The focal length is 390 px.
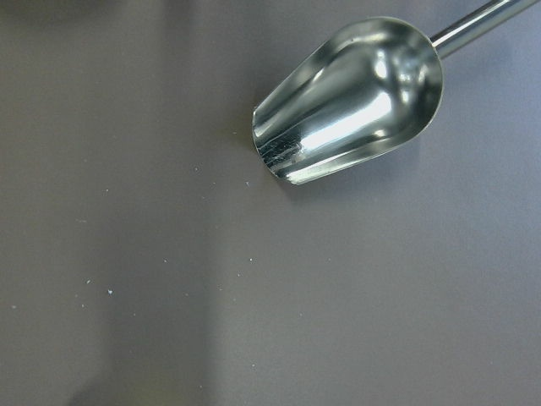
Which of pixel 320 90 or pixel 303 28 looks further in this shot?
pixel 303 28

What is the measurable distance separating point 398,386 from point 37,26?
0.422 meters

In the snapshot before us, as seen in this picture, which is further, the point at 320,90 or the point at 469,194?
the point at 469,194

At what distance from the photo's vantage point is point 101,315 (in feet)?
1.048

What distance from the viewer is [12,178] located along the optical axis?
0.320 metres

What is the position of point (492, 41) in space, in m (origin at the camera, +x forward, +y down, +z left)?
(0.328, -0.135, -0.186)

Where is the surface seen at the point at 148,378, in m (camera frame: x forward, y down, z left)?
(0.319, 0.145, 0.101)

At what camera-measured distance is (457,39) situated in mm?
280

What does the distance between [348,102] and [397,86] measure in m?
0.039

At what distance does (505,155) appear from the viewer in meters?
0.327

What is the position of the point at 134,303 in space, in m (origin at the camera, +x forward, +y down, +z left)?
(0.320, 0.083, 0.112)

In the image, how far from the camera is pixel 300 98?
30.2cm

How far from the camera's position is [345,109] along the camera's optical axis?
0.302 meters

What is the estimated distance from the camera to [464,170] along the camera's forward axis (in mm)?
326

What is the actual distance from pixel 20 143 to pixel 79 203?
6.9 cm

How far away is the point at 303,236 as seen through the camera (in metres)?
0.323

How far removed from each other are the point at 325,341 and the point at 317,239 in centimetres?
8.4

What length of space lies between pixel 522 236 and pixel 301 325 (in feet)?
0.655

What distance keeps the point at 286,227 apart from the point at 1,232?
234 mm

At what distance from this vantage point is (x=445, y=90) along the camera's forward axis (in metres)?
0.327
